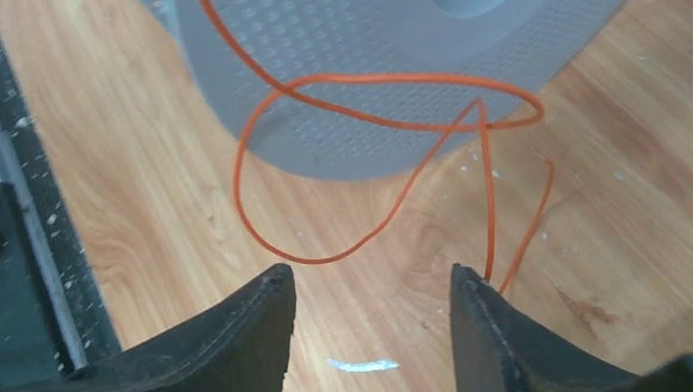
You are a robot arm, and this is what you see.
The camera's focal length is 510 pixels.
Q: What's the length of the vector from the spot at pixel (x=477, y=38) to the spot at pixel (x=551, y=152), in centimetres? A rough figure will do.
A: 7 centimetres.
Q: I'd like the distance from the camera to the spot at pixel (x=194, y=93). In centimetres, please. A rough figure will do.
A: 32 centimetres.
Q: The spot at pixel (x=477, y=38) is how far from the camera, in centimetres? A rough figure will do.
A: 18 centimetres.
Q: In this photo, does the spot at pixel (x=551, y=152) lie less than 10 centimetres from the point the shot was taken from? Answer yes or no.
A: No.
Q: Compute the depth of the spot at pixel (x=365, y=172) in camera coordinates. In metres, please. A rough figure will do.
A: 0.22 metres.
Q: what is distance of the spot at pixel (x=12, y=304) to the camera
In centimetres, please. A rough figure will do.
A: 32 centimetres.
